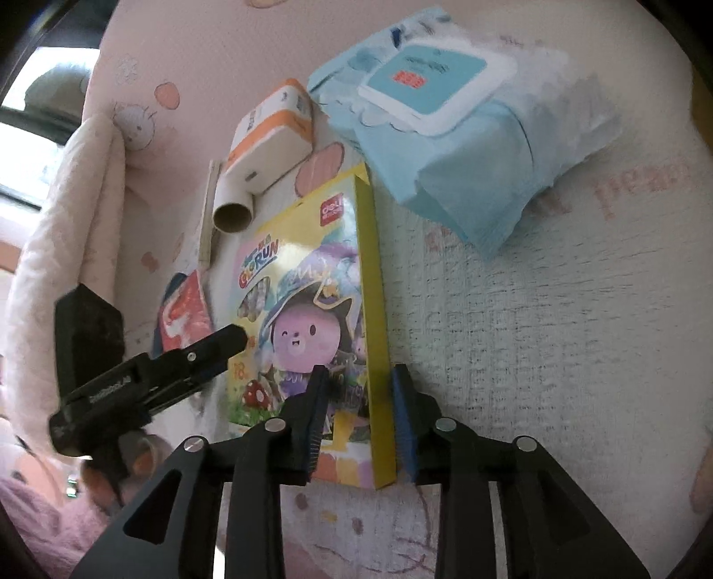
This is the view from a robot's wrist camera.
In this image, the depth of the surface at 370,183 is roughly 16 centimeters.
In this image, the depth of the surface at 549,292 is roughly 9 centimeters.
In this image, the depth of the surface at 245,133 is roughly 21 centimeters.
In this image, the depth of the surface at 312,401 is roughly 9 centimeters.
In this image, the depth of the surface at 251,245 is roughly 19 centimeters.
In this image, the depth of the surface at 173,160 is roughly 42 centimeters.
